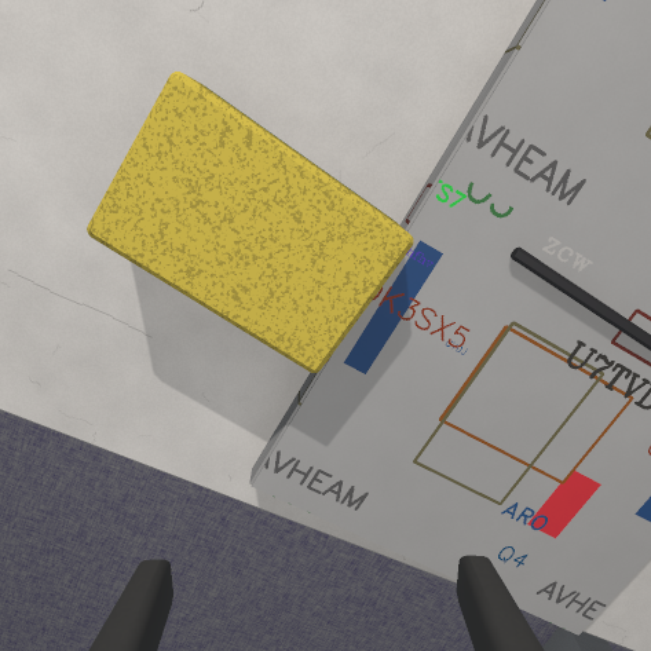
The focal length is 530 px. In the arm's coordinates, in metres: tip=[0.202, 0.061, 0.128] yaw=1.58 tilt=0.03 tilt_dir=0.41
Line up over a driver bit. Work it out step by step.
Driver bit: pixel (589, 302)
Where the gripper would land: (310, 358)
Error right in the image ≈ 0.099 m
Error up in the image ≈ 0.013 m
Image right, in the arm's axes = (cos(yaw), sin(yaw)) = (cos(1.58), sin(1.58)) = (-0.009, 1.000)
Image up, in the arm's axes = (-sin(yaw), cos(yaw)) = (-1.000, -0.009)
Move = error right · image right + error up · image up = 0.099 · (-0.009, 1.000) + 0.013 · (-1.000, -0.009) = (-0.014, 0.099) m
Target = tip + move = (0.202, 0.061) + (-0.014, 0.099) = (0.188, 0.160) m
Distance to move = √((-0.014)² + 0.099²) = 0.100 m
Lined up before the move (within 0.02 m)? 0.100 ≥ 0.02, so no
